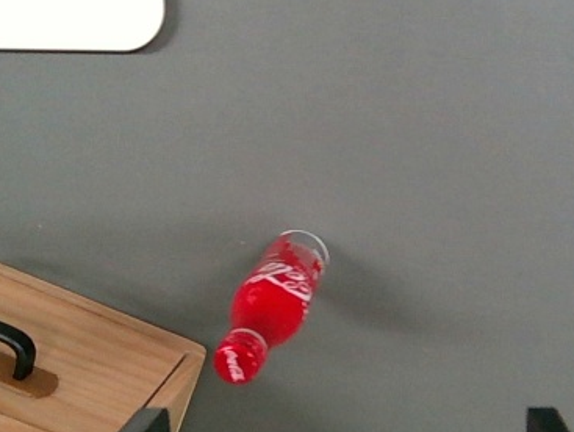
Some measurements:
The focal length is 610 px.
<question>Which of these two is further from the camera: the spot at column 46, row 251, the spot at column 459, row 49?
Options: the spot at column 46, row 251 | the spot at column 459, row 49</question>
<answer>the spot at column 46, row 251</answer>
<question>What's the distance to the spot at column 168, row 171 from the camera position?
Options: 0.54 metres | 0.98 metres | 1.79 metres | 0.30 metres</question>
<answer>0.54 metres</answer>
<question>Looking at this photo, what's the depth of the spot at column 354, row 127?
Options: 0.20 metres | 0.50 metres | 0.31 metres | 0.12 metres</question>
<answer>0.50 metres</answer>
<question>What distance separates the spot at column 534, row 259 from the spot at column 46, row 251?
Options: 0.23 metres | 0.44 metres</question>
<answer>0.44 metres</answer>
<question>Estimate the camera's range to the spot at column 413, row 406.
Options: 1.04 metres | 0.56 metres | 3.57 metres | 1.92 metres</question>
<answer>0.56 metres</answer>
